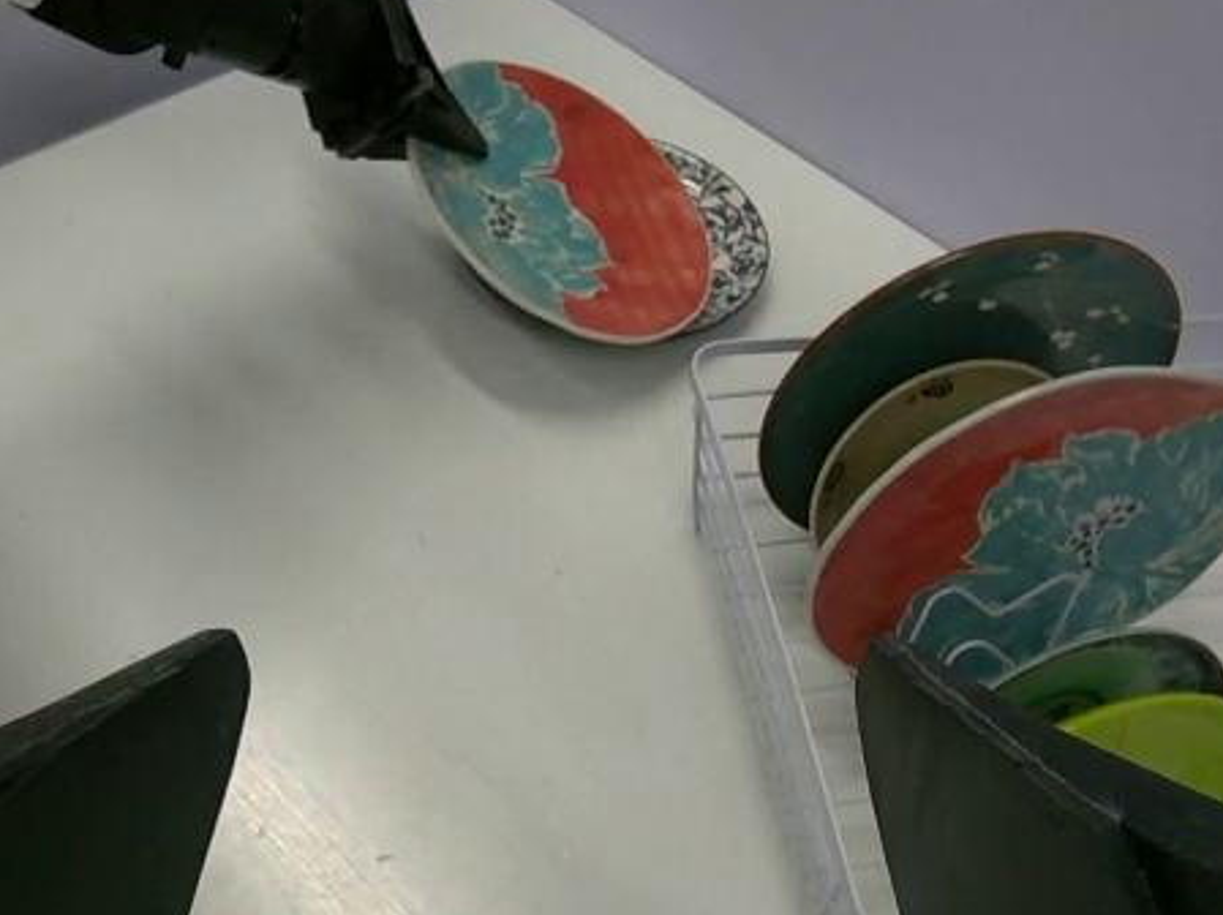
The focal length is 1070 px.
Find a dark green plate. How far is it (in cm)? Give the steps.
Location: (1058, 300)
Edge pixels: (760, 440), (1158, 265)
Size in pixels = sqrt((1158 - 760)^2 + (440 - 265)^2) = 435 px
Actual size ≈ 19.5 cm
Depth = focal length * actual size / size in pixels = 1070 * 19.5 / 435 = 48.0 cm
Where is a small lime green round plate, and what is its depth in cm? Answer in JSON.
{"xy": [1202, 742], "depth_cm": 43.5}
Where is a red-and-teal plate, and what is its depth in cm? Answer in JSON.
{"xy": [1050, 518], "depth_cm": 49.0}
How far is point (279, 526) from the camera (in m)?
0.59
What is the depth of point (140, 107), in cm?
83.1
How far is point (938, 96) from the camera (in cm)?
73.1
